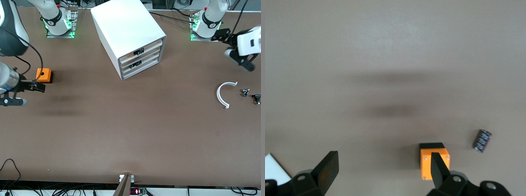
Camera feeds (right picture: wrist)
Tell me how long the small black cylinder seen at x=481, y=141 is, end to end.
approx. 67 millimetres
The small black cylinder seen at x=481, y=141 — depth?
approx. 451 millimetres
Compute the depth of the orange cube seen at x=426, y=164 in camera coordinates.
approx. 426 millimetres
